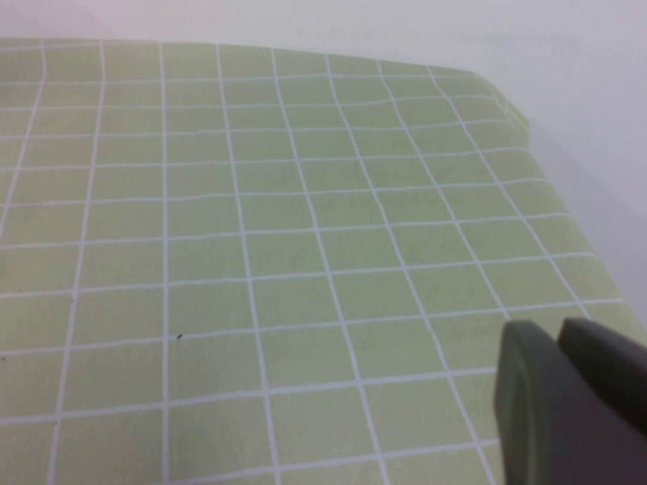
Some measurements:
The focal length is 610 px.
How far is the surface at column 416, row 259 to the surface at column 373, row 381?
9.7cm
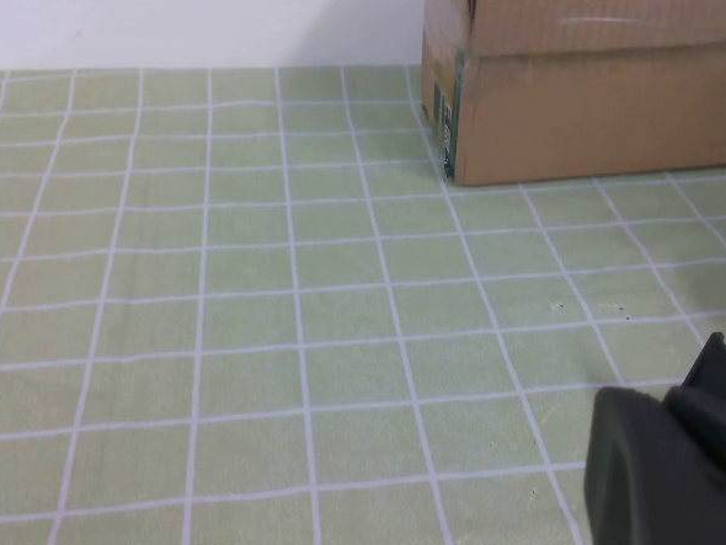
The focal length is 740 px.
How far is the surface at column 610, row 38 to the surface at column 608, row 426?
36.3cm
